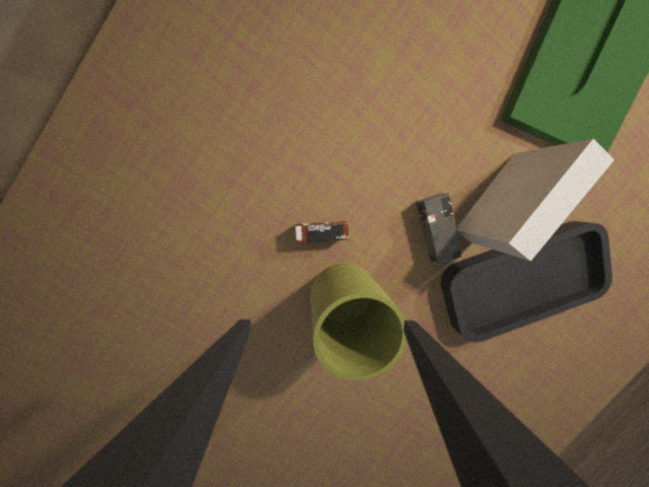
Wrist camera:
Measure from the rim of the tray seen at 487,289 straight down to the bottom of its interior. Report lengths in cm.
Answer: 1.3cm
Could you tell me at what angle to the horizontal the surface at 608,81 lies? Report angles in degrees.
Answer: 0°
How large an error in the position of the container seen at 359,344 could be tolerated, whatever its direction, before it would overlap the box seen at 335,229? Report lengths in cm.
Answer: 3.0cm
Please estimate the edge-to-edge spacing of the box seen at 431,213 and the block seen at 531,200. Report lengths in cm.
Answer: 0.9cm
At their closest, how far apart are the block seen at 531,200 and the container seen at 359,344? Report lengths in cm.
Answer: 10.8cm
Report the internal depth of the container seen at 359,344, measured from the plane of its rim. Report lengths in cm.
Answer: 8.8cm
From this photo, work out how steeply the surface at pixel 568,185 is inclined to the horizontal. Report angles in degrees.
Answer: 0°
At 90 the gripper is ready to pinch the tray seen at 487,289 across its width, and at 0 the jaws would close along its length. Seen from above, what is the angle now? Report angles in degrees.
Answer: 19°
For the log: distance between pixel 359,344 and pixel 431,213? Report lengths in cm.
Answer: 15.0cm
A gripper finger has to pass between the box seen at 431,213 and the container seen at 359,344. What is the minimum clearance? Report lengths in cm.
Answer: 6.9cm
